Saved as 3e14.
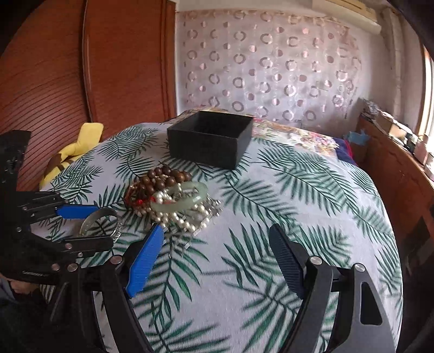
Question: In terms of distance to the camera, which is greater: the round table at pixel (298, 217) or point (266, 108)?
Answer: point (266, 108)

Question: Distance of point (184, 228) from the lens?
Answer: 172 mm

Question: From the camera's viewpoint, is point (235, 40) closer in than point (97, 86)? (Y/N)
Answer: N

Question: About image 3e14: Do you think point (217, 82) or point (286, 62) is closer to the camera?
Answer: point (286, 62)

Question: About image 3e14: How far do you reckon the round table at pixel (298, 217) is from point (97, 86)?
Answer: 1068 mm

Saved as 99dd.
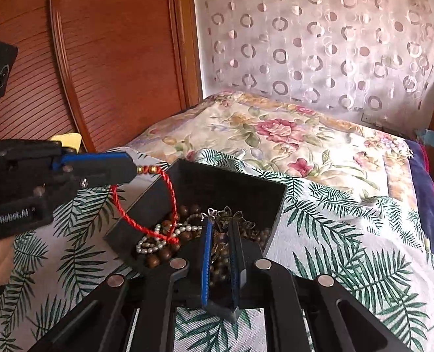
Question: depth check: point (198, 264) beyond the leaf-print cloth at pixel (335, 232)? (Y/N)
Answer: N

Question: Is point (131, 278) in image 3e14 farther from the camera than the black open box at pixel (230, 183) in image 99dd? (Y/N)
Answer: N

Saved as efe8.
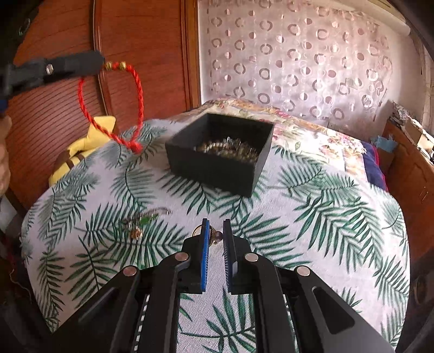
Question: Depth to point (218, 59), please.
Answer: 1721 mm

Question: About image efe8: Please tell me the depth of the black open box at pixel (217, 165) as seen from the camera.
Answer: 199 mm

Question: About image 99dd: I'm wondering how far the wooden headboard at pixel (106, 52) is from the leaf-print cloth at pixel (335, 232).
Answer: 1028 mm

